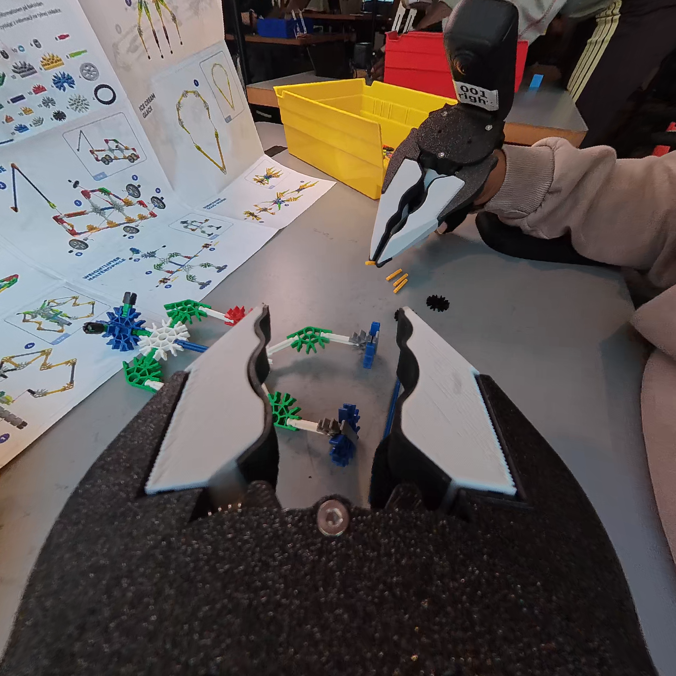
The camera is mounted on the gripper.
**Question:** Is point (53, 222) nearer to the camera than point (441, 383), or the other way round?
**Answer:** point (441, 383)

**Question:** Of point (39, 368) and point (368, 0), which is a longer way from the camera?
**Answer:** point (368, 0)

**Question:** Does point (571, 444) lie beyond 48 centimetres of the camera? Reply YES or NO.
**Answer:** NO

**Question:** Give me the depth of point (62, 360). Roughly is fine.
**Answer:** around 23 centimetres

